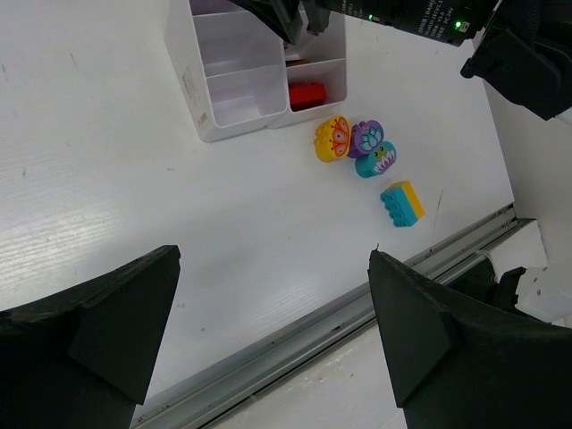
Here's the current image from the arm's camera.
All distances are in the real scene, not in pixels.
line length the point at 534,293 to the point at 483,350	51.4cm
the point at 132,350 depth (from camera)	10.7cm
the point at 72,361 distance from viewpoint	7.7cm
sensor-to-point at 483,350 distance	6.3cm
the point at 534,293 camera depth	47.2cm
